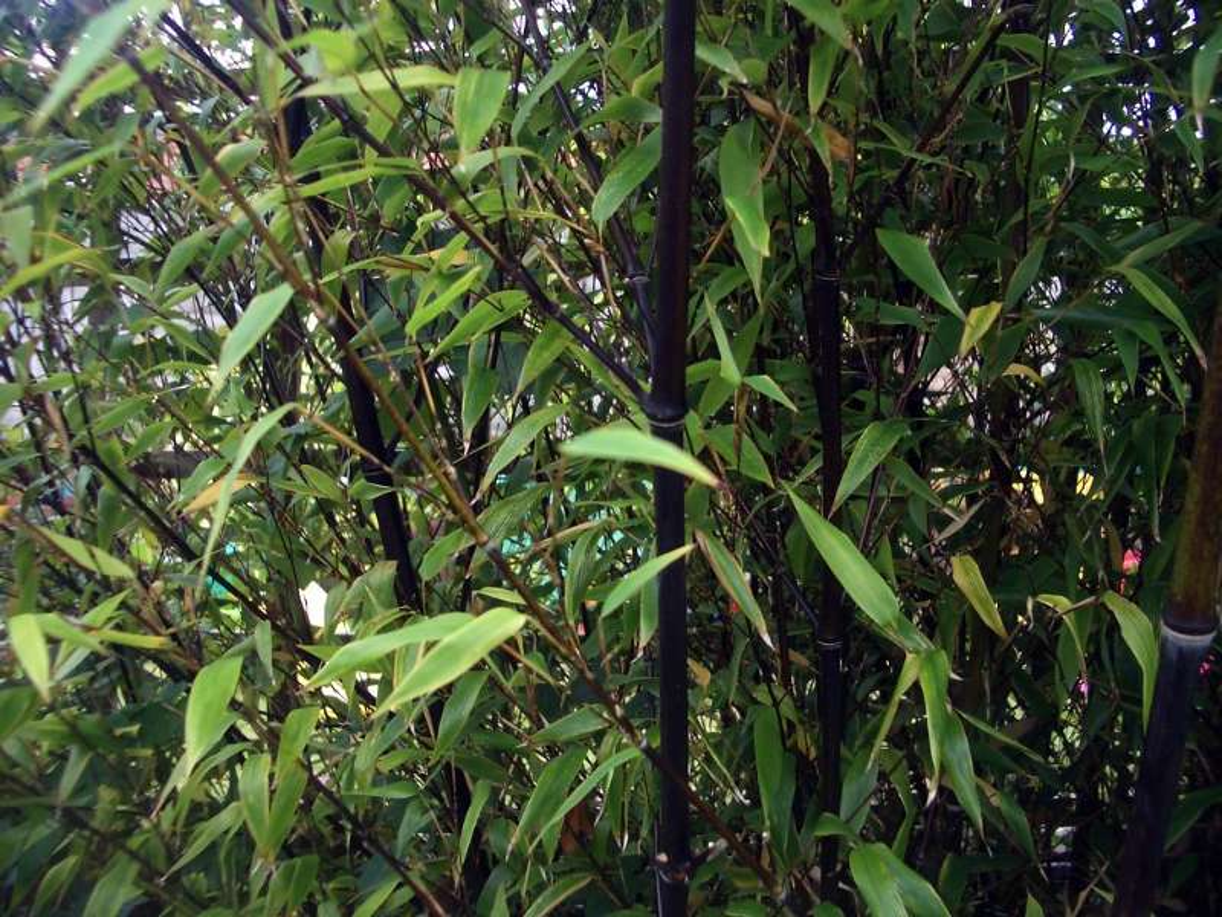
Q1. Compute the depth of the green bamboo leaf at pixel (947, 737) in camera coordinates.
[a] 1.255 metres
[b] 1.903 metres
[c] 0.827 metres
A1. c

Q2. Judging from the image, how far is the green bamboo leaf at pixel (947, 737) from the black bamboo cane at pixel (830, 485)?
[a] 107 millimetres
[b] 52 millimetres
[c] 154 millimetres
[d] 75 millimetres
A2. c

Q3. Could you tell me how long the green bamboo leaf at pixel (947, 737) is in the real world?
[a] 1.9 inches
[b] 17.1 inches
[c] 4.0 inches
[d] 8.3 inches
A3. c

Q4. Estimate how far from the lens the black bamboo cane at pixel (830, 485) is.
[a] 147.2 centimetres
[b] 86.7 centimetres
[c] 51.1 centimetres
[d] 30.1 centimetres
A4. b

